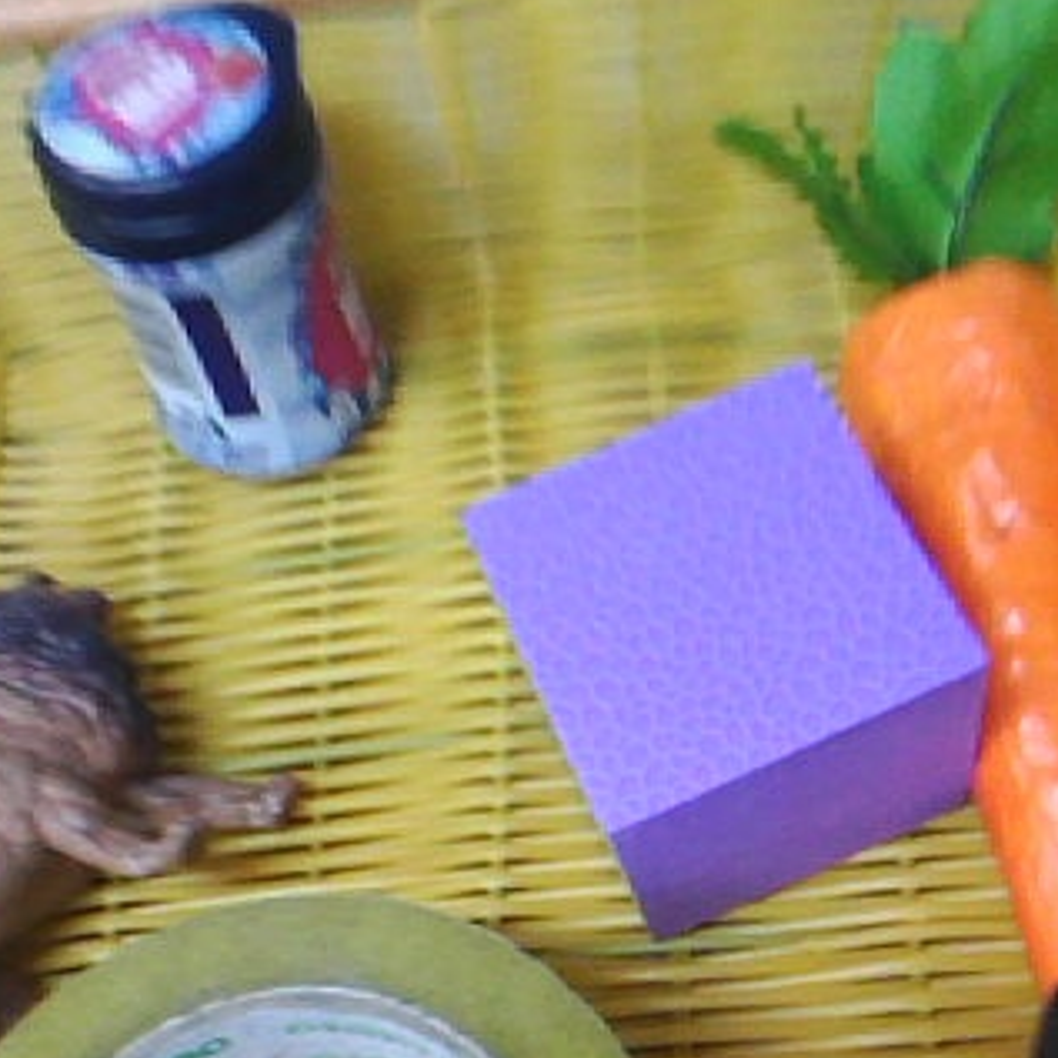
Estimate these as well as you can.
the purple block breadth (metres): 0.058
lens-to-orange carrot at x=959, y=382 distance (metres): 0.272
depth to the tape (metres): 0.236
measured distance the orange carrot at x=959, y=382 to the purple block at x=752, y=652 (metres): 0.071
